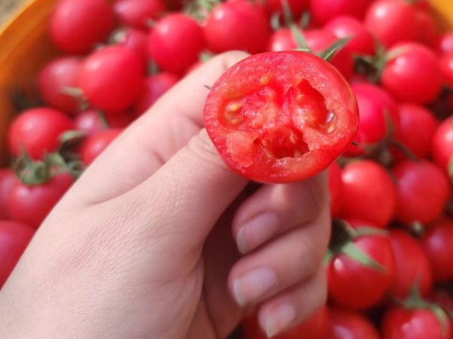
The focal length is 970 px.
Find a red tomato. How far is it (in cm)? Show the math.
Pixel: (281, 116)
Opposite edges: (205, 122), (356, 110)
Span in pixels = √((356 − 205)² + (122 − 110)²) = 151 px
Real span ≈ 3.3 cm
Depth = focal length × real span / span in pixels = 970 × 3.3 / 151 = 21.2 cm
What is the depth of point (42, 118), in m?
0.30
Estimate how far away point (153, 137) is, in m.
0.24
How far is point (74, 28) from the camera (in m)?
0.32
